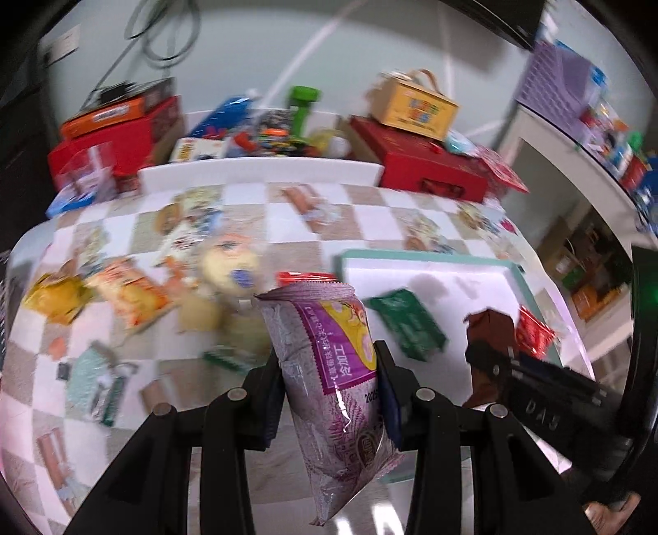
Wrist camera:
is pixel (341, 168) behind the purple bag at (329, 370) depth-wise Yes.
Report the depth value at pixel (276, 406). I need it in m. 0.083 metres.
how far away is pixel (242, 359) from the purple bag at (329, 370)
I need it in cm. 13.4 centimetres.
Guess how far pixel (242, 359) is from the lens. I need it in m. 0.194 metres.
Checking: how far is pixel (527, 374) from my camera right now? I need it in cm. 9.7 centimetres.
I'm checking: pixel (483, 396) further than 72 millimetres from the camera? Yes.
